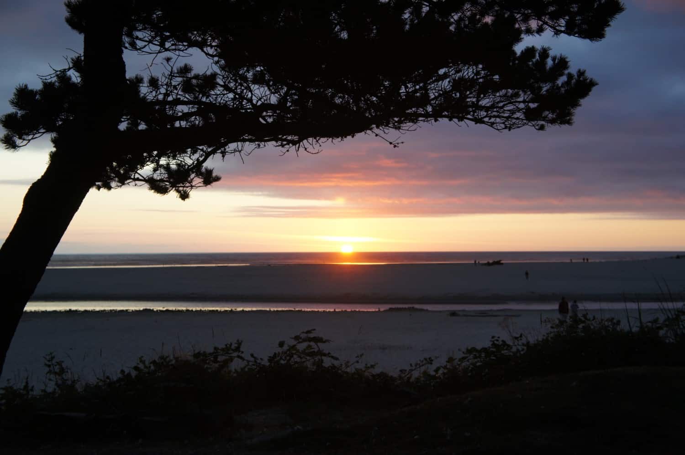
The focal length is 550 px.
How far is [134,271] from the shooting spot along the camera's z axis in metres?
63.2

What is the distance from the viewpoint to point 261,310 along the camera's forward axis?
27375mm

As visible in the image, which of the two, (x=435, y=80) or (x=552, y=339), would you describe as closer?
(x=435, y=80)

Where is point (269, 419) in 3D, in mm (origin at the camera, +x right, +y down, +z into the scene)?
(-778, 2035, 5785)

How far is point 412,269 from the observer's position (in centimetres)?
6550

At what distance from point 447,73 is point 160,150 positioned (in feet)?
10.3

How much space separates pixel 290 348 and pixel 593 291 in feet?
113

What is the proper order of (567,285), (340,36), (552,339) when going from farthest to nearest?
(567,285) > (552,339) > (340,36)

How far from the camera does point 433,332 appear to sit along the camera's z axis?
17.1 m

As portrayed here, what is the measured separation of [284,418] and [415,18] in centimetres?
438

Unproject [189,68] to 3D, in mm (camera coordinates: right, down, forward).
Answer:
(-1709, -1778, 6102)

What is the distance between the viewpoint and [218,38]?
18.2ft

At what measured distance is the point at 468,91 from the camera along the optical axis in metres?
5.82

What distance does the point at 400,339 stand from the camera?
15.4 metres

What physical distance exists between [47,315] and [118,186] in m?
21.4

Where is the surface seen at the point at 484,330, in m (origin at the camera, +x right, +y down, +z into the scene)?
(4.45, 3.23, 17.05)

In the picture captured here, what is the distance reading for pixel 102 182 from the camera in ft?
21.7

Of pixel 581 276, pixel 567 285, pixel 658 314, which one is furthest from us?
pixel 581 276

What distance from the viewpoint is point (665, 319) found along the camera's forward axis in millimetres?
6586

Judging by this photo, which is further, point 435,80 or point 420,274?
point 420,274

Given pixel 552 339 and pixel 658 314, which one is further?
pixel 658 314

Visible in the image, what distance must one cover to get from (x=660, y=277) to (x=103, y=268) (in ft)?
220

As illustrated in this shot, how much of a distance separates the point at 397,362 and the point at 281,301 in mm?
22670
